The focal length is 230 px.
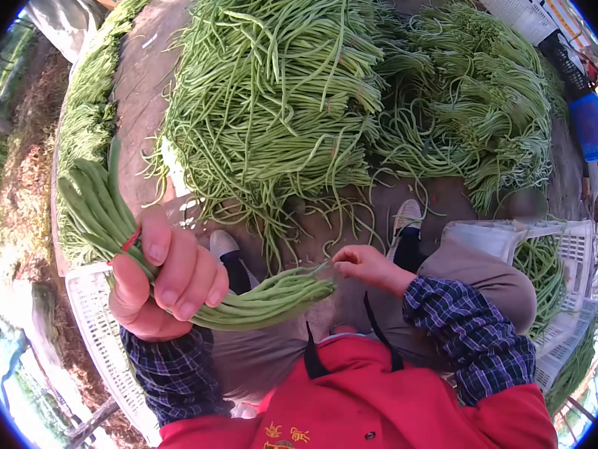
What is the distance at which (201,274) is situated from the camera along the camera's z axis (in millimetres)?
133

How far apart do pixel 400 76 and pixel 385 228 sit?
533mm

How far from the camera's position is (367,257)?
0.38 metres

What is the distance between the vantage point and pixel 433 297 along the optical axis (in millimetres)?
286

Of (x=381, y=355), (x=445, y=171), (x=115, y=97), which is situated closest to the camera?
(x=381, y=355)

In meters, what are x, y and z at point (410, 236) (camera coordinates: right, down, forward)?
(0.310, 0.033, 0.589)

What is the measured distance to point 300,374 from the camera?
0.34m

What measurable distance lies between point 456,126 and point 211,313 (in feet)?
2.75

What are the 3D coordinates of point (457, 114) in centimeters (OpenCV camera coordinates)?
(50.0, -34.9, 53.8)

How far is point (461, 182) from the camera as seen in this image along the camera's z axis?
625 mm

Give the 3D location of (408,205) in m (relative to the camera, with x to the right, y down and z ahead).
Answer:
(0.309, -0.053, 0.600)

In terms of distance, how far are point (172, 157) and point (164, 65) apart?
52.2 cm

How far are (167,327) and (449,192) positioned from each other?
795 millimetres

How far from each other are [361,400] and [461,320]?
171 mm

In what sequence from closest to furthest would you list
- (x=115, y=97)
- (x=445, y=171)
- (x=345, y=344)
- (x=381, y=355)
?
(x=381, y=355)
(x=345, y=344)
(x=445, y=171)
(x=115, y=97)

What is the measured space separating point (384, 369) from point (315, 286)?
0.19m

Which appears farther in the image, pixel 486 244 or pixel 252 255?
pixel 252 255

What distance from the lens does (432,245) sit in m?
0.67

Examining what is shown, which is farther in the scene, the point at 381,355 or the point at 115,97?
the point at 115,97

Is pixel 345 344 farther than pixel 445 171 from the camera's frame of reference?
No

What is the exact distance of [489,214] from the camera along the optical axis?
0.65 m

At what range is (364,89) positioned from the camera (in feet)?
1.47

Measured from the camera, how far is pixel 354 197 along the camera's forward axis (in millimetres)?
645
